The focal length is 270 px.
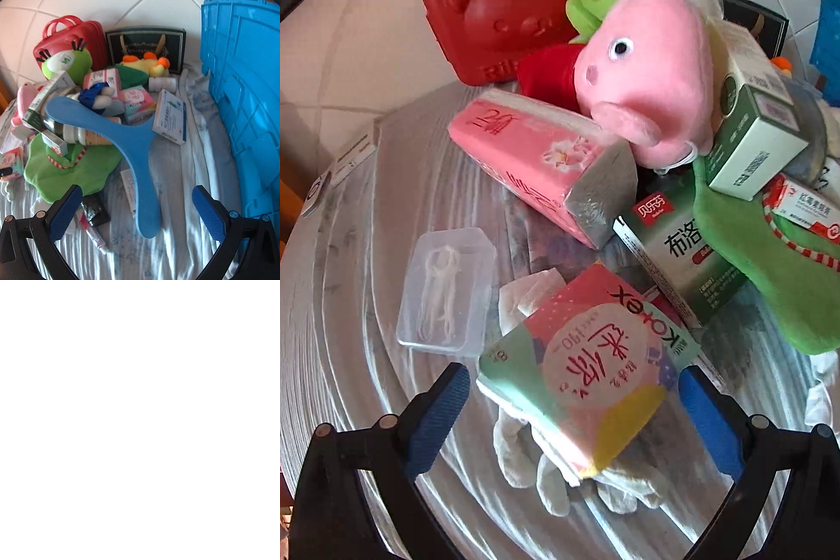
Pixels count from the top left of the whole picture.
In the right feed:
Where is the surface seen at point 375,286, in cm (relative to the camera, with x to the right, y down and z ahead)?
(-16.1, 0.4, 19.2)

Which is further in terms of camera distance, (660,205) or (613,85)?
(660,205)

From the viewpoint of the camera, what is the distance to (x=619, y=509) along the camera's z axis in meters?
0.11

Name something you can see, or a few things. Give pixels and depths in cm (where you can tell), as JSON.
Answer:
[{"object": "tissue pack", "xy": [539, 168], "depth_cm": 11.0}, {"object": "clear plastic case", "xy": [448, 289]}, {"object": "cloth-covered table", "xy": [358, 344], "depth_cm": 17.7}, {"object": "white glove", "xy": [573, 479]}, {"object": "pink-and-mint pad pack", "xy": [590, 367], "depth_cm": 10.0}]

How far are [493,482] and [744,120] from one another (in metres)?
0.24

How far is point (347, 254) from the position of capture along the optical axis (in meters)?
0.23

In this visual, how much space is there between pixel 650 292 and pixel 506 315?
0.09 metres

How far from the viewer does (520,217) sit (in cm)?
19.6

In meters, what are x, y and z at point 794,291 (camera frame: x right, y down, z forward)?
(0.129, 0.004, 0.105)

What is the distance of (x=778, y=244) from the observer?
123 mm

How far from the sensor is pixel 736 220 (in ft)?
0.43

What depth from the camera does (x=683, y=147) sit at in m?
0.11

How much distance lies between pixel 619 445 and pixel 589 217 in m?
0.11

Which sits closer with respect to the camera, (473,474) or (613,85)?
(613,85)

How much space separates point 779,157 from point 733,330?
0.11 metres

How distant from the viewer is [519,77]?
0.18 meters

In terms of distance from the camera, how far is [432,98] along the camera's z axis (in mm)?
353

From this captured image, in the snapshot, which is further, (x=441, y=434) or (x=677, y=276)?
(x=677, y=276)
